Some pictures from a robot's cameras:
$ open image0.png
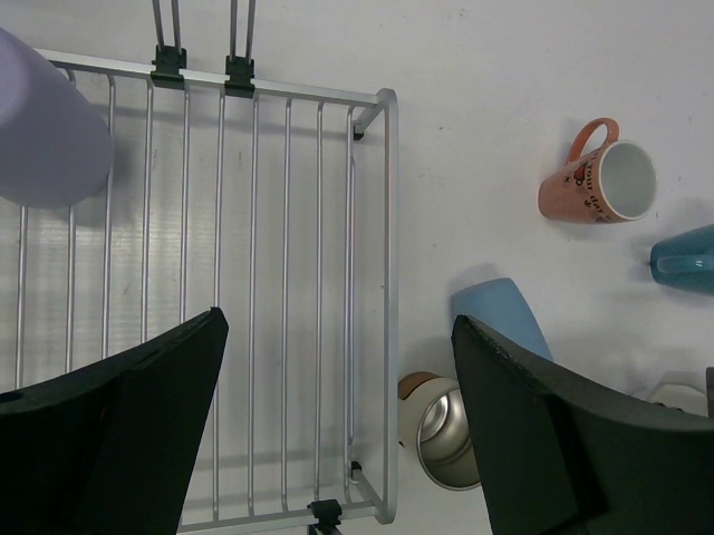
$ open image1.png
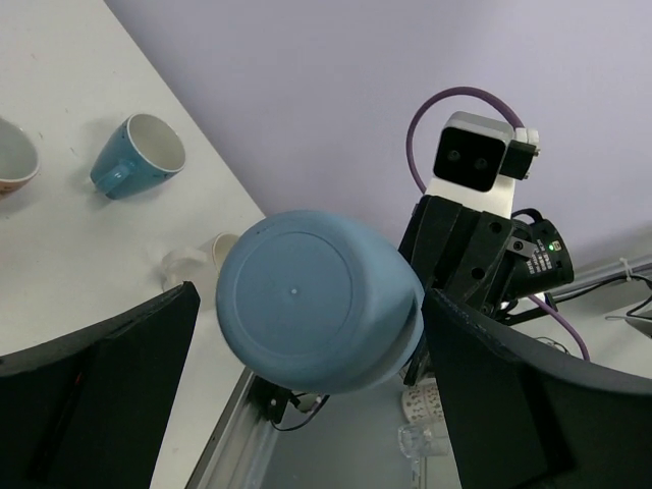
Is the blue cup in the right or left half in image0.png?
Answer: right
